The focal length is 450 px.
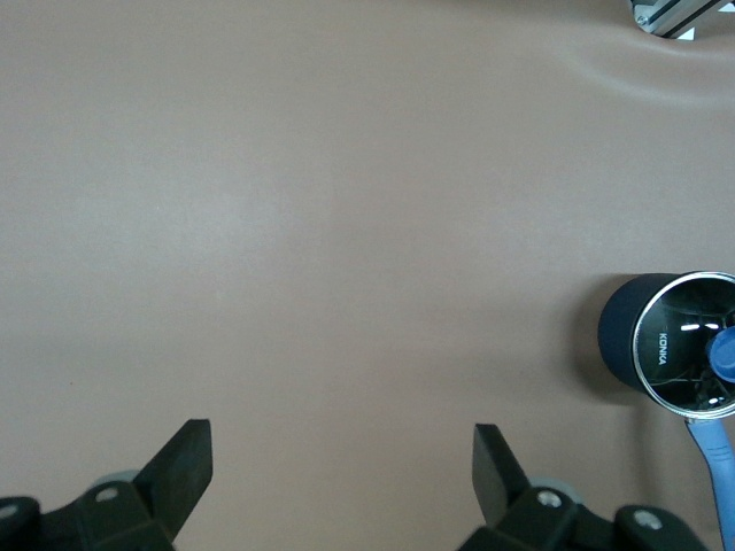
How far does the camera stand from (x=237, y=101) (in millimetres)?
571

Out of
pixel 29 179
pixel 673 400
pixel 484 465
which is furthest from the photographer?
pixel 29 179

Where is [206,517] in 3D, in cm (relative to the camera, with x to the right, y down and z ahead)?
(-22.0, 31.5, 58.8)

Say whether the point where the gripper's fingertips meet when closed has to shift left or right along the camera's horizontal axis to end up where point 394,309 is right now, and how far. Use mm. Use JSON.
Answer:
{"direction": "right", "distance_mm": 41}

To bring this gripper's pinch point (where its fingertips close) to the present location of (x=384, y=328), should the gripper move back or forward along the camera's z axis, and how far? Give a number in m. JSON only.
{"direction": "forward", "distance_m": 0.422}

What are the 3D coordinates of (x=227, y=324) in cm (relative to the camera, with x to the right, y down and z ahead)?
(-18.7, 5.7, 58.1)

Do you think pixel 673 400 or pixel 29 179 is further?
pixel 29 179

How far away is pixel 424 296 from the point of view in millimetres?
587

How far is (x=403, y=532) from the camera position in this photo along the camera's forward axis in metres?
0.595

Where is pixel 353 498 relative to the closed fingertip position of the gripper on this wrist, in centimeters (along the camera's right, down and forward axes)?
(-1.4, 23.0, 42.8)

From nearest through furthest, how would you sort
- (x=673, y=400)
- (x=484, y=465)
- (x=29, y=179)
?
(x=484, y=465)
(x=673, y=400)
(x=29, y=179)

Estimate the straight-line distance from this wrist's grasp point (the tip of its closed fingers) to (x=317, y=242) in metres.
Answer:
0.435

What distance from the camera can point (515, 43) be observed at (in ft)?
1.896

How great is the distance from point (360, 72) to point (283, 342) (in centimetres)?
36.5

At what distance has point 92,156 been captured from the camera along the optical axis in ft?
1.867

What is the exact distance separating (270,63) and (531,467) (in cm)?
63.5

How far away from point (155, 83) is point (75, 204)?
0.618ft

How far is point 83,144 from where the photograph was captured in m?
0.568

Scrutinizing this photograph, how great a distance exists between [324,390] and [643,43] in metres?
0.623

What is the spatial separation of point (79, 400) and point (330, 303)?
1.157 ft

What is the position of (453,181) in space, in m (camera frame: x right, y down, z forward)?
(0.107, -0.129, 0.582)

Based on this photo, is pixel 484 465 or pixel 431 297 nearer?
pixel 484 465

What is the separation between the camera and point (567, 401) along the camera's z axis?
595 millimetres

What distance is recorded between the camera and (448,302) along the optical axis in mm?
588

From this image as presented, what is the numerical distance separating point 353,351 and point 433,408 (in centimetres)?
13.1

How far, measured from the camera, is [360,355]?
1.924ft
